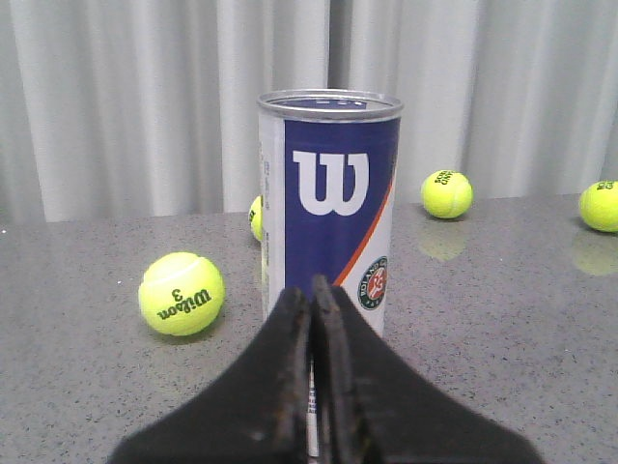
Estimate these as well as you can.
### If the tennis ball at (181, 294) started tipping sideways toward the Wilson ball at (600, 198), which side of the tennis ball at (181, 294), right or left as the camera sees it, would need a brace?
Right.

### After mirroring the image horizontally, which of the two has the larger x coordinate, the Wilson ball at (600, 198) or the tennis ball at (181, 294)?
The tennis ball.

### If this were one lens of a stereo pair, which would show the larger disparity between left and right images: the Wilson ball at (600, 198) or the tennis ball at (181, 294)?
The tennis ball.

